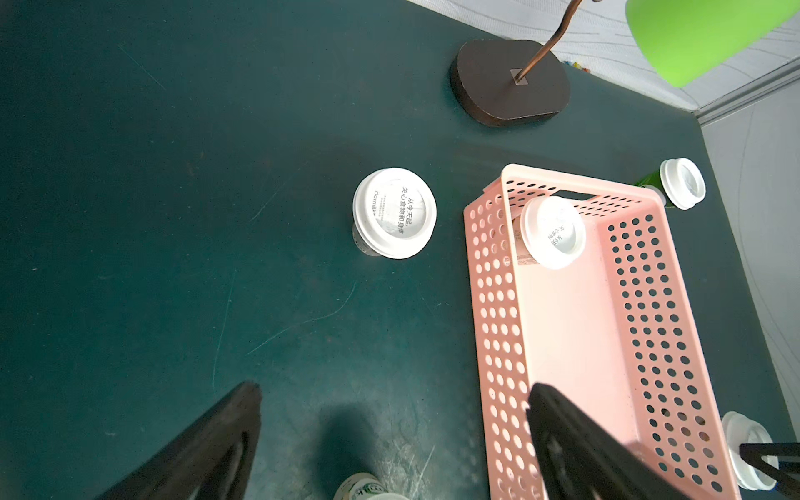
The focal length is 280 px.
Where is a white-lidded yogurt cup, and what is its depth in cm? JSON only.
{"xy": [393, 200], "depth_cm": 23.8}
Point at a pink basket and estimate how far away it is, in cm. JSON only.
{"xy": [590, 328], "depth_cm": 36.7}
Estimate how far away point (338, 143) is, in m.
0.31
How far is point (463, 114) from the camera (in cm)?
37.9
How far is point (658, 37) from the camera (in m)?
0.20
